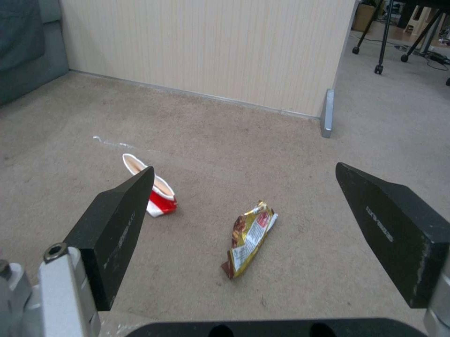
Q1. To grasp the shiny snack wrapper at x=248, y=236, what opening width is needed? Roughly is fine.
A1. 3 inches

Q2. What's the depth of the shiny snack wrapper at x=248, y=236 in this frame?
1) 45 inches
2) 30 inches
3) 21 inches
A2. 3

